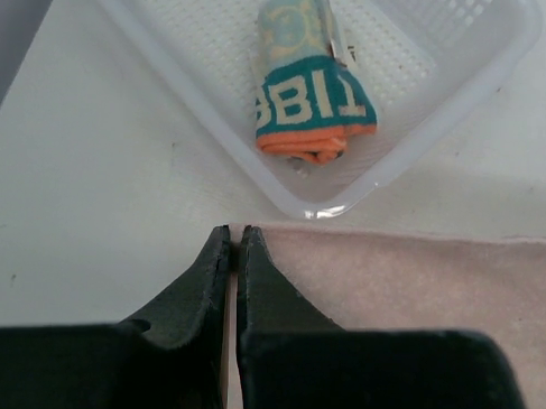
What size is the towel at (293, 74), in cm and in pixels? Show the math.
True span ≈ 14.4 cm
Endpoints: (264, 5), (330, 160)
Apparent span = sqrt((330 - 264)^2 + (160 - 5)^2) = 168 px
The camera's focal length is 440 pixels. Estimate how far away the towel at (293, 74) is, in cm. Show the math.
Depth = focal length * true span / apparent span = 440 * 14.4 / 168 = 37.7 cm
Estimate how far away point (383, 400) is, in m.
0.030
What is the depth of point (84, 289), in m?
0.381
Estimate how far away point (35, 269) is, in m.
0.386
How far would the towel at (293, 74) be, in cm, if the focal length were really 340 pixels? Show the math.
Depth = focal length * true span / apparent span = 340 * 14.4 / 168 = 29.1 cm
